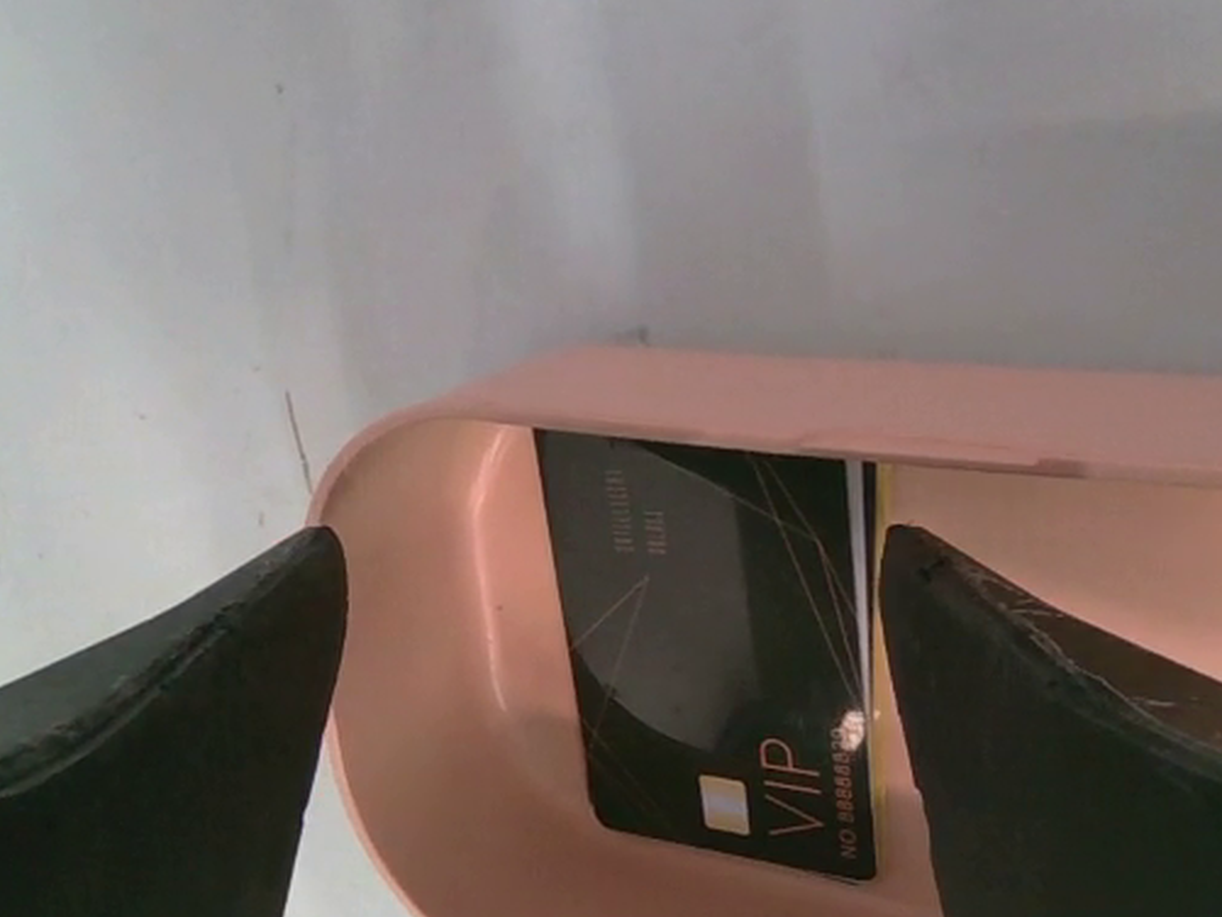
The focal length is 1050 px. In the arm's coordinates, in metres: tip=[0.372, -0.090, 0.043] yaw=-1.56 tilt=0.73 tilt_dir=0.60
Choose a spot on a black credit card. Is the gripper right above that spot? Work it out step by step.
Black credit card: pixel (706, 537)
Where the gripper would land: (696, 483)
Offset right in the image ~ 0.002 m
Offset up in the image ~ -0.009 m
Image right, in the arm's axes = (cos(yaw), sin(yaw)) = (cos(-1.56), sin(-1.56)) = (0.011, -1.000)
Image up, in the arm's axes = (-sin(yaw), cos(yaw)) = (1.000, 0.011)
Move = offset right * image right + offset up * image up = 0.002 * (0.011, -1.000) + (-0.009) * (1.000, 0.011) = (-0.009, -0.002) m
Goal = tip + move = (0.372, -0.090) + (-0.009, -0.002) = (0.363, -0.092) m
Length of the move = sqrt((-0.009)**2 + (-0.002)**2) = 0.009 m
Lined up (within 0.02 m)? 0.009 < 0.02, so yes
